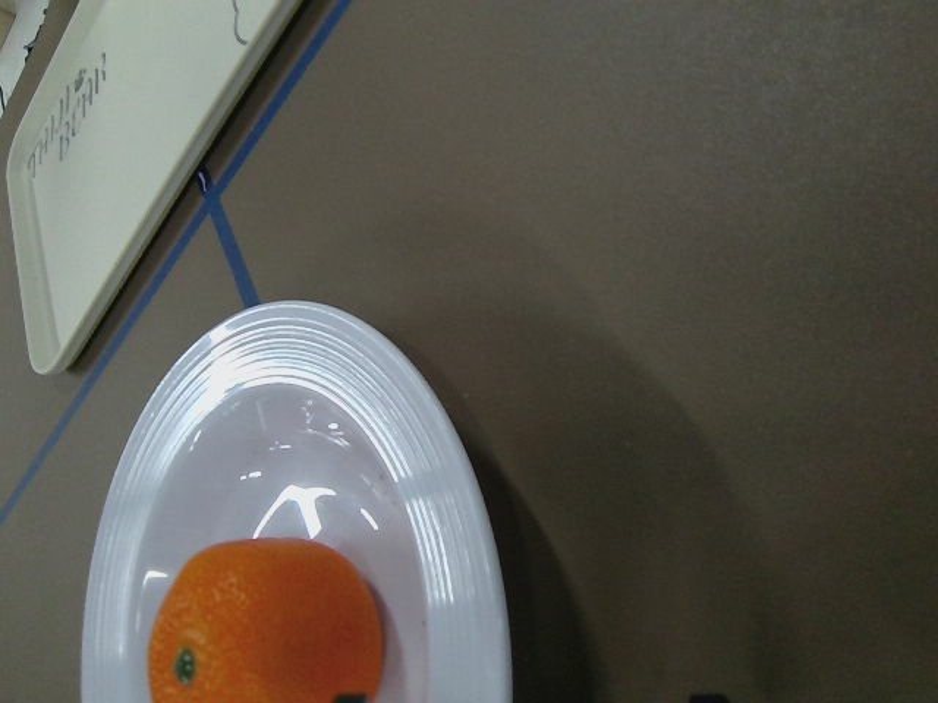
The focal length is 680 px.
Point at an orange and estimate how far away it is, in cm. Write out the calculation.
Position in the image: (266, 621)
Endpoints: (156, 620), (378, 620)
Span in the image = 378 − 156 = 222 px
Physical span ≈ 6.4 cm
Distance from the camera = focal length × physical span / span in the image = 680 × 6.4 / 222 = 19.6 cm
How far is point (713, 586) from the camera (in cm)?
16.5
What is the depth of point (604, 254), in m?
0.20
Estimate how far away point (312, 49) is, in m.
0.32
